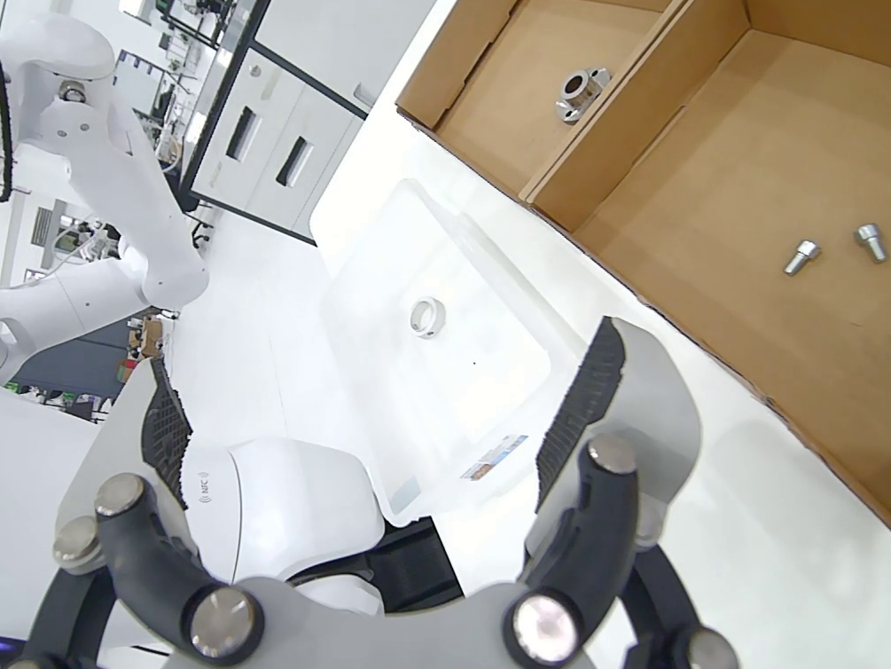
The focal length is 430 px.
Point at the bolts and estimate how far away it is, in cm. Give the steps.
Pixel: (800, 257)
Opposite edges: (784, 273), (815, 242)
Size in the image = sqrt((815 - 784)^2 + (273 - 242)^2) = 44 px
Physical size ≈ 2.4 cm
Distance from the camera = focal length * physical size / size in the image = 430 * 2.4 / 44 = 23.5 cm
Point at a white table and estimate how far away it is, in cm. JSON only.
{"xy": [728, 505], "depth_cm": 24.7}
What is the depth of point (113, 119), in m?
0.396
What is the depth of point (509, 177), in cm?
46.4
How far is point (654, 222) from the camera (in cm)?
32.6
